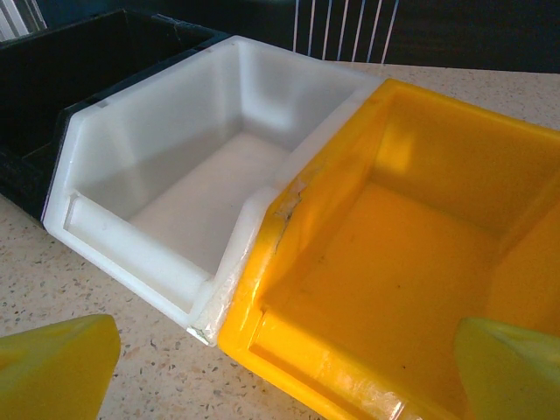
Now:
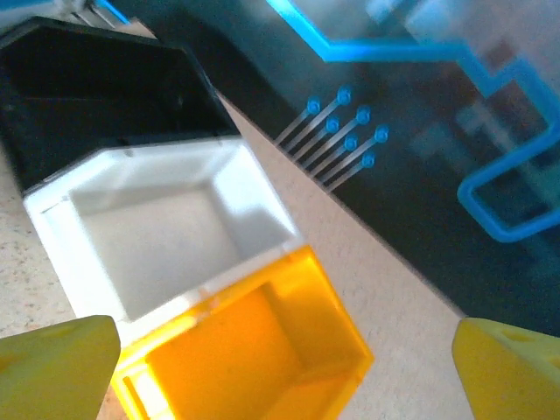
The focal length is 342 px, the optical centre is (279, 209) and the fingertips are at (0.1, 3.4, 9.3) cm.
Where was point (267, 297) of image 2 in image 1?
[385, 185]
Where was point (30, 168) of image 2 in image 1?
[30, 194]
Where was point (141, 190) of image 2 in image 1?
[166, 158]
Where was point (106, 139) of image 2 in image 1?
[72, 106]
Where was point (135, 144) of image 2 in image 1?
[106, 96]
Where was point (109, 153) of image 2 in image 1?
[79, 114]
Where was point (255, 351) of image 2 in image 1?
[416, 247]
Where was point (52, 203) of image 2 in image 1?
[64, 209]
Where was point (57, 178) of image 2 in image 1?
[53, 180]
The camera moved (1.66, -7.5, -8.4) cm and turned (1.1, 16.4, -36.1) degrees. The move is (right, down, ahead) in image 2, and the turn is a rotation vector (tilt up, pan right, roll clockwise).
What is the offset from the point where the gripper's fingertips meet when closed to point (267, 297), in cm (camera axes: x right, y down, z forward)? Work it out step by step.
Same point in image 1: (385, 185)
Lens distortion: small
Without the rotation = (385, 185) rotated by (-1.1, -16.4, 36.1) degrees = (282, 227)
Shift in y = 227 - 297 = -70 px
Pixels from centre = 227 - 209 = 18 px
Depth = (focal length * move down - pixels from centre * move ahead) / shift = (342 * (-7.5) - 18 * (-8.4)) / (-70) = (-2565 - (-151.2)) / (-70) = -2413.8 / (-70) = 34.5 cm
Right of the camera = (x - centre x) * depth / focal length = (267 - 279) * 34.5 / 342 = -1.2 cm
Down from the camera = (y - centre y) * depth / focal length = (297 - 209) * 34.5 / 342 = 8.9 cm
Offset = (right, down, depth) - fingertips = (-1.2, 8.9, 34.5) - (0.1, 3.4, 9.3) = (-1.3, 5.5, 25.2) cm
Is that point where the fingertips would close? no
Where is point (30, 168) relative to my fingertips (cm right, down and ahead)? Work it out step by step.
Same point in image 1: (30, 194)
Lens distortion: small
Without the rotation = (30, 194) rotated by (-1.1, -16.4, 36.1) degrees = (-75, -24)
Shift in y = -24 - 168 = -192 px
Pixels from centre = -24 - 209 = -233 px
Depth = (focal length * move down - pixels from centre * move ahead) / shift = (342 * (-7.5) - (-233) * (-8.4)) / (-192) = (-2565 - 1957.2) / (-192) = -4522.2 / (-192) = 23.6 cm
Right of the camera ≈ -17.5 cm
Down from the camera ≈ -2.9 cm
Offset = (right, down, depth) - fingertips = (-17.5, -2.9, 23.6) - (0.1, 3.4, 9.3) = (-17.6, -6.3, 14.3) cm
Is that point where the fingertips would close? no
